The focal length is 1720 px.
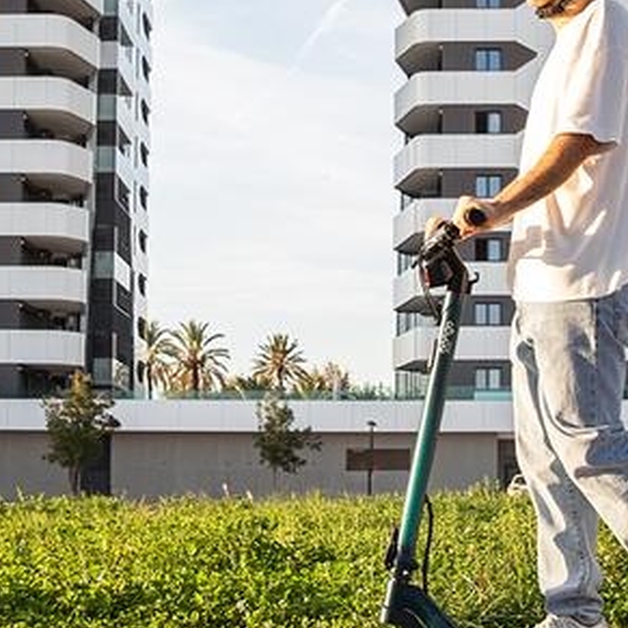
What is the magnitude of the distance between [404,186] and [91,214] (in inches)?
504

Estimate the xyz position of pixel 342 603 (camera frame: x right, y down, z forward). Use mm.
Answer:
(144, 1447, 8757)

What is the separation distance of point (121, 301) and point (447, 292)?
68.8m

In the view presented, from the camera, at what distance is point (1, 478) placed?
63.8m

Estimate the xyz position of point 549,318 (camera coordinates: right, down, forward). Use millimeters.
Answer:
(786, 15, 5738)

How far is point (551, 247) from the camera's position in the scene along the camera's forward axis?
19.0ft

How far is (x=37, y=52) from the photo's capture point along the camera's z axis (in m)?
67.5

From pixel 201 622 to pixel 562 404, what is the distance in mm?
3405

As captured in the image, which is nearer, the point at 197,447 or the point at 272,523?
the point at 272,523

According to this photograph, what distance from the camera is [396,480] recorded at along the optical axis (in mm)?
63591

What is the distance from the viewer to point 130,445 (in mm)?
63560

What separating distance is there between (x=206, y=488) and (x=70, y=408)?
5519 mm

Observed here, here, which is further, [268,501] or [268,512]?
[268,501]

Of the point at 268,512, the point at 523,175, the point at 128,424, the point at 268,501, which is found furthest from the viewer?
the point at 128,424

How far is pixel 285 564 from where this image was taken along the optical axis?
31.7ft

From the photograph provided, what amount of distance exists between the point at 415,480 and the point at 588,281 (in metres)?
0.88

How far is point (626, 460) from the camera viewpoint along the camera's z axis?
555 cm

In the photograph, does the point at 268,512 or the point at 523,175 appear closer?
the point at 523,175

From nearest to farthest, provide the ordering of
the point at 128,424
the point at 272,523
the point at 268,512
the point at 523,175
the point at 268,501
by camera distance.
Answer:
the point at 523,175, the point at 272,523, the point at 268,512, the point at 268,501, the point at 128,424

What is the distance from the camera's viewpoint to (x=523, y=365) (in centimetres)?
593

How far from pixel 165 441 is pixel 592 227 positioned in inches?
2307

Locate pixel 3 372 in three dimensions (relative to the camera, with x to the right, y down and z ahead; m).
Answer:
(-11.44, 2.12, 64.35)

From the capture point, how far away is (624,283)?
5743mm
